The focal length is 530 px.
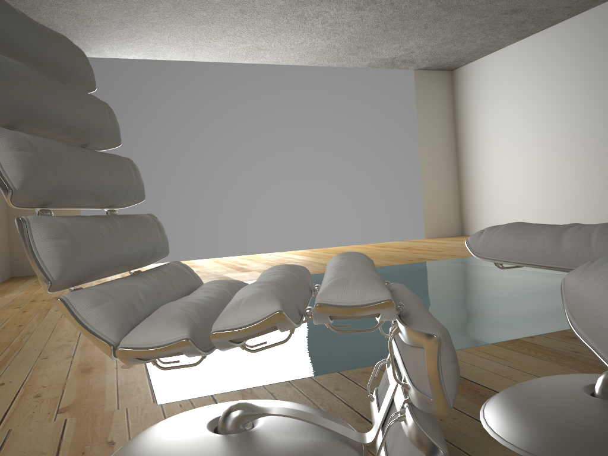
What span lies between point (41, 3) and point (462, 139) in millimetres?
5616

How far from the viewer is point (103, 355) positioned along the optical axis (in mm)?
2003

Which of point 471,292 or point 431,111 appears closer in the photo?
point 471,292

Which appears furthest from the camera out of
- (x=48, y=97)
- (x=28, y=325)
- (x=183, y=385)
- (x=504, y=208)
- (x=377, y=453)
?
(x=504, y=208)

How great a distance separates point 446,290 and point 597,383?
1.84 meters

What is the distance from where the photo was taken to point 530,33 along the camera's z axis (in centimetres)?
629

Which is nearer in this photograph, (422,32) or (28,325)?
(28,325)

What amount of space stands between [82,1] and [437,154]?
5.10 metres

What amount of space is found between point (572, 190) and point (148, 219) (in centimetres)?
580

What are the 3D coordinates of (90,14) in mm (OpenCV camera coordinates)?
(-1972, -1826, 4862)

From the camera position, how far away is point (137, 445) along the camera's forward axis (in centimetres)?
107

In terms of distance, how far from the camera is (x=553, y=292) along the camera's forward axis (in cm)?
271

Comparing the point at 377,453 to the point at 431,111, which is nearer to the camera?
the point at 377,453

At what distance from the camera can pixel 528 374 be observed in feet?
4.83

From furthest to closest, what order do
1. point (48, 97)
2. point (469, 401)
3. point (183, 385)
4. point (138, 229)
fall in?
point (183, 385), point (469, 401), point (138, 229), point (48, 97)

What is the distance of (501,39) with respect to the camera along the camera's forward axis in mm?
6443

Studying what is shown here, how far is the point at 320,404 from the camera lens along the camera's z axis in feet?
4.44

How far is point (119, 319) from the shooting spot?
2.82ft

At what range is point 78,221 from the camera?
0.94 m

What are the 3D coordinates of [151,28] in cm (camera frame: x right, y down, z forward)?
(-154, -185, 532)

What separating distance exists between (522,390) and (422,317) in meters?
0.49

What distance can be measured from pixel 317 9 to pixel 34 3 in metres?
2.53

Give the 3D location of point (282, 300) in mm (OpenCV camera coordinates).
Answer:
(-35, 143, 849)
